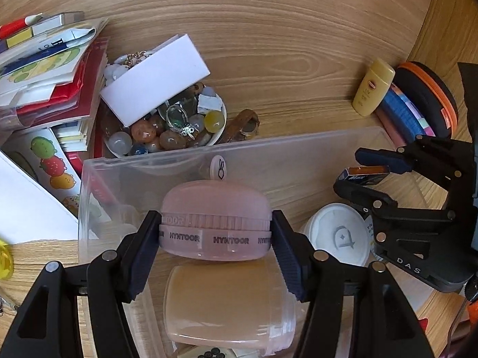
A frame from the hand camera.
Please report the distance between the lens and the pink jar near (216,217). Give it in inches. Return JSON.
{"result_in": 3.5}
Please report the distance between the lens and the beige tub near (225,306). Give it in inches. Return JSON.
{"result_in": 3.4}
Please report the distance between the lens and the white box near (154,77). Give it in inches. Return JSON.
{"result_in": 4.9}
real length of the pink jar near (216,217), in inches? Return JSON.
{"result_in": 2.1}
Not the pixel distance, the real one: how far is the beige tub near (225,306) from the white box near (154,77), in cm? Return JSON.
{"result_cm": 14.0}
